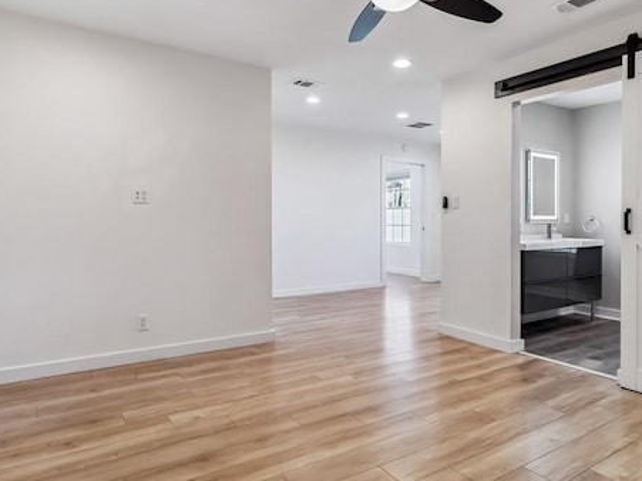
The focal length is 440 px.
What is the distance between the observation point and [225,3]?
2.83 metres

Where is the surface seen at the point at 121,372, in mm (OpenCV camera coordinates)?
(-1481, 978, 3233)

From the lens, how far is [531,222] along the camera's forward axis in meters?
5.29

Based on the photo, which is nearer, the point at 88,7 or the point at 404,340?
the point at 88,7

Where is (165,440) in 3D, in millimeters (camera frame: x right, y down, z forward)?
(-793, 1021, 2229)

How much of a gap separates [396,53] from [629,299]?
2.52 meters

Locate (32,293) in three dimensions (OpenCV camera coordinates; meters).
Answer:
(-2.04, 0.38, 3.06)

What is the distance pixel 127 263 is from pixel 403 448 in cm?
244

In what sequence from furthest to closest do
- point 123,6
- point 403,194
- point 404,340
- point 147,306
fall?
point 403,194, point 404,340, point 147,306, point 123,6

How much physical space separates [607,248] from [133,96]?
17.4 feet

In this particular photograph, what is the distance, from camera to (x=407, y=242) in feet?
29.9

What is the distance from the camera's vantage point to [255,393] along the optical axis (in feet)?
9.36

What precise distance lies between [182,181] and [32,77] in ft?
4.09

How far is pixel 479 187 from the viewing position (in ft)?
13.2

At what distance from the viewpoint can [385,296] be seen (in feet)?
21.7

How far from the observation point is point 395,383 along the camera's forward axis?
9.96 feet

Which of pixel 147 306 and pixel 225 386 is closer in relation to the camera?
pixel 225 386

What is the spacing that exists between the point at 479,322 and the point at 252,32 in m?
3.12

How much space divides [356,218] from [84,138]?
465 cm

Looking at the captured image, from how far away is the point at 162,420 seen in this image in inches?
96.7

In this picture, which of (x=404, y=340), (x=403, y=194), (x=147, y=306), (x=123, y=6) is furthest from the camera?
(x=403, y=194)

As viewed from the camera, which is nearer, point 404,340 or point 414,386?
point 414,386

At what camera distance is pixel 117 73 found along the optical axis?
335 cm
